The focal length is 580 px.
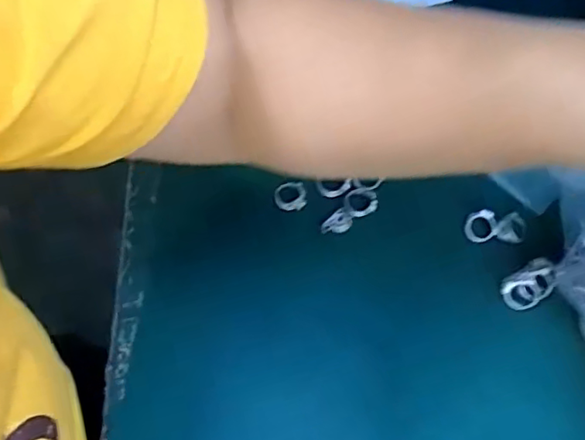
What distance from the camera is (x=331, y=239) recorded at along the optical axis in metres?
0.41

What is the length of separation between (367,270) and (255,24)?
0.21 m

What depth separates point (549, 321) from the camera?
0.39 metres

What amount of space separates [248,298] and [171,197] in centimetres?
9.1

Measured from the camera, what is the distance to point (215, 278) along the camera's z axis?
1.298ft

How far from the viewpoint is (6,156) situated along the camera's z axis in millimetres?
205

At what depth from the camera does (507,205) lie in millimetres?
413

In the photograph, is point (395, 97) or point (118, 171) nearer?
point (395, 97)

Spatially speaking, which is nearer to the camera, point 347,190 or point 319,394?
point 319,394

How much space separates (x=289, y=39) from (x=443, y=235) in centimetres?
21.6

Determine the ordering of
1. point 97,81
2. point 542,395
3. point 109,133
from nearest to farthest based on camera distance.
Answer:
point 97,81 → point 109,133 → point 542,395

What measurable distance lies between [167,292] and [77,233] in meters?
0.09

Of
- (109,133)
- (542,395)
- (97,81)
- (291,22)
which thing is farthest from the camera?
(542,395)

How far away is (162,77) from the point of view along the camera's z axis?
214 millimetres

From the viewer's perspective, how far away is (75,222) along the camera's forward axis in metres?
0.41

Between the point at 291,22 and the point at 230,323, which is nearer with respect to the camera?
the point at 291,22

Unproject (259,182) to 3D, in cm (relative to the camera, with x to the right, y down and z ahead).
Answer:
(-2.4, -2.7, 41.5)

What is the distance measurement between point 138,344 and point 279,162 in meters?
0.17

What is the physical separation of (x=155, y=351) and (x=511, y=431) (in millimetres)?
232

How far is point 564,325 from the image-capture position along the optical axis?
0.39m

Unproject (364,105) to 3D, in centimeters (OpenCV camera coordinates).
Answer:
(2.8, -4.4, 22.4)

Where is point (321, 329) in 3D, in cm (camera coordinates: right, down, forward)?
(2.0, 7.4, 39.1)

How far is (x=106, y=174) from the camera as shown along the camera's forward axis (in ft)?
1.34
